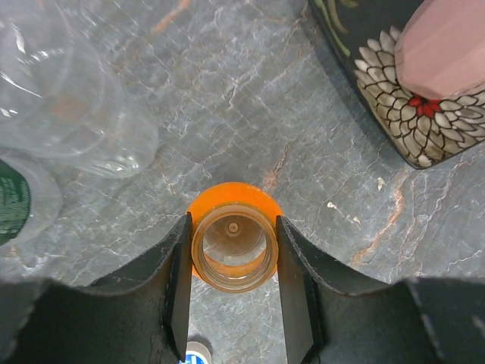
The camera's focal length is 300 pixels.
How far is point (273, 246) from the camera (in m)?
0.14
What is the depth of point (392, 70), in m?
0.25
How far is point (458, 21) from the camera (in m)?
0.17
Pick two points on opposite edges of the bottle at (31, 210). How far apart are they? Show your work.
Physical span ~ 5.8 cm
Edges: (31, 161), (31, 238)
Span in pixels = 238 - 161 = 77 px
